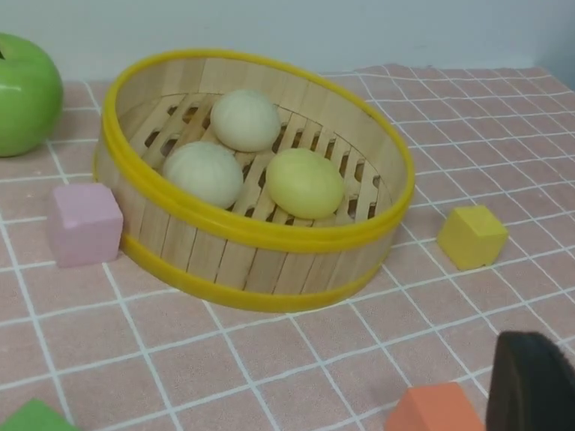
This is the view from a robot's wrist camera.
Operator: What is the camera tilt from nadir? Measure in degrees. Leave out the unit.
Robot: 53
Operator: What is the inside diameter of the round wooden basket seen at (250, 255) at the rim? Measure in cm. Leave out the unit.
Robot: 21
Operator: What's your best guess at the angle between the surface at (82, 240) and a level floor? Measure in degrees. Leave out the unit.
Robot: 89
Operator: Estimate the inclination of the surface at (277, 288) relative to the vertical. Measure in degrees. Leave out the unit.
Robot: 2
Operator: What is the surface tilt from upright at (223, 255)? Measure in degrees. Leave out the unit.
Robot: 2
